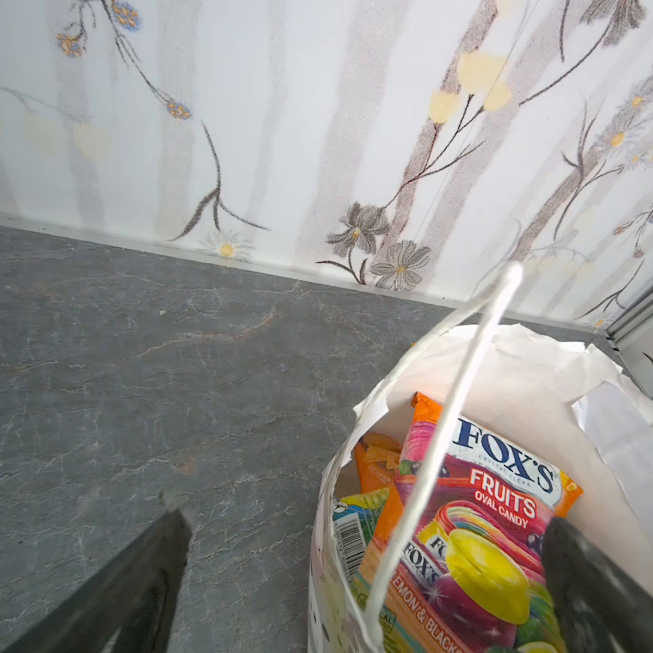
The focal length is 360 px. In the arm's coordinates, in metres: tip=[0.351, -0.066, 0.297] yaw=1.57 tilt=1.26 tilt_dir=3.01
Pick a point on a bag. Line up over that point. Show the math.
Bag: pixel (536, 375)
Spot straight below the gripper: (226, 647)
Offset right in the picture: about 0.151 m
Offset up in the picture: about 0.122 m
Picture right, in the arm's axes = (cos(yaw), sin(yaw)) = (cos(1.57), sin(1.57)) = (0.001, 1.000)
Picture up, in the arm's axes = (-sin(yaw), cos(yaw)) = (-1.000, 0.001)
Move = offset right * picture right + offset up * picture up = 0.151 * (0.001, 1.000) + 0.122 * (-1.000, 0.001) = (-0.122, 0.151) m
Goal = tip + move = (0.351, -0.066) + (-0.122, 0.151) = (0.229, 0.085) m
Distance to move = sqrt((-0.122)^2 + 0.151^2) = 0.194 m
Lined up already (within 0.02 m)? 0.194 >= 0.02, so no
